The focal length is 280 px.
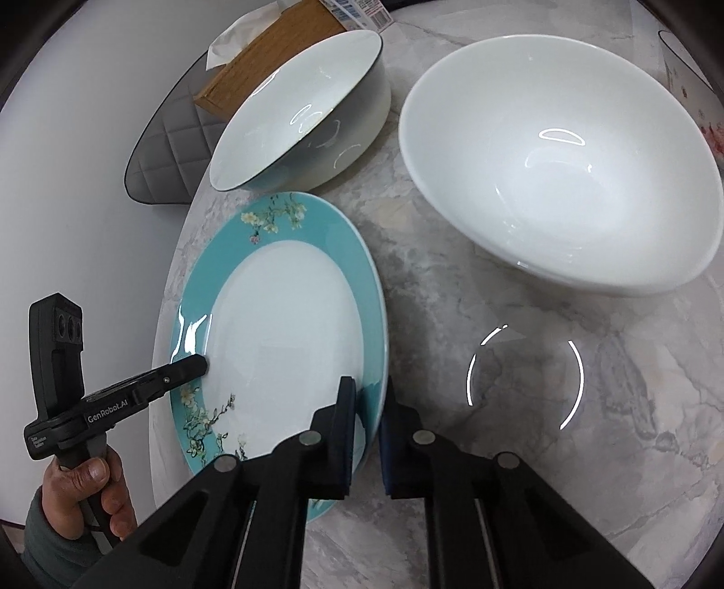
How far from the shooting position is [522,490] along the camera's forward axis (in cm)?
5.1

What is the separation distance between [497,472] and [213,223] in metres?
0.330

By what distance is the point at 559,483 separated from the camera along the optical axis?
80 millimetres

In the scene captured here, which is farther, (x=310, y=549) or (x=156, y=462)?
(x=156, y=462)

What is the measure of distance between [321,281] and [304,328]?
3.0 centimetres

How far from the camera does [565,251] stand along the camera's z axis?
9.5 centimetres

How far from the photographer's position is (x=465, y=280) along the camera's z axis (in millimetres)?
122

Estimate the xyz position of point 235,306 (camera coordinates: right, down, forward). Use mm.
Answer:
(-98, -6, 199)

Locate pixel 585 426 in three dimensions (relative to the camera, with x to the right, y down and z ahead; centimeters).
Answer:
(9.3, 4.7, 8.1)

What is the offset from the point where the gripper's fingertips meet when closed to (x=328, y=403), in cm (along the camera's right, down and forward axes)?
(-1.9, 1.0, 1.2)

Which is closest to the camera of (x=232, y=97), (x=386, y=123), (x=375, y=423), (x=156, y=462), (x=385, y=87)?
(x=375, y=423)

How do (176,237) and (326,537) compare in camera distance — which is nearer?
(326,537)

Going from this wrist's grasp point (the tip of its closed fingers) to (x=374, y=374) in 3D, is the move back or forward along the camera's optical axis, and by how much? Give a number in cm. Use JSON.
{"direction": "back", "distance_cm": 2.3}

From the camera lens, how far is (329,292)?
15.4 cm

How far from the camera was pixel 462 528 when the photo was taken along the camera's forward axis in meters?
0.043

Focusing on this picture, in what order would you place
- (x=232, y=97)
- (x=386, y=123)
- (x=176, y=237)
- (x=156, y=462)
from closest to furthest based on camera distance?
1. (x=386, y=123)
2. (x=232, y=97)
3. (x=156, y=462)
4. (x=176, y=237)

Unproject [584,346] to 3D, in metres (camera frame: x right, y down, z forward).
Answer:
(0.092, 0.013, 0.088)

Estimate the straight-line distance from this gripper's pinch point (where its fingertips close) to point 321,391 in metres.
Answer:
0.029

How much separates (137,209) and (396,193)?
2.635ft

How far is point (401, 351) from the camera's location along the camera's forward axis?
13.2 cm

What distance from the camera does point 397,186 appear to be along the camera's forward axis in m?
0.150

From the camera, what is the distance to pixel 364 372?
12.5cm

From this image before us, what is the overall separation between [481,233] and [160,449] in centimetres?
44.3

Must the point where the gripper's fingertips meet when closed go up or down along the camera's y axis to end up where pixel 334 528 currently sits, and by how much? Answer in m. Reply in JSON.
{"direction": "down", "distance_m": 0.092}

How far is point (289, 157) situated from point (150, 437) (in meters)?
0.446

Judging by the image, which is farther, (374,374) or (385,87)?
(385,87)

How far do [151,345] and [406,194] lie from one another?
84.9 centimetres
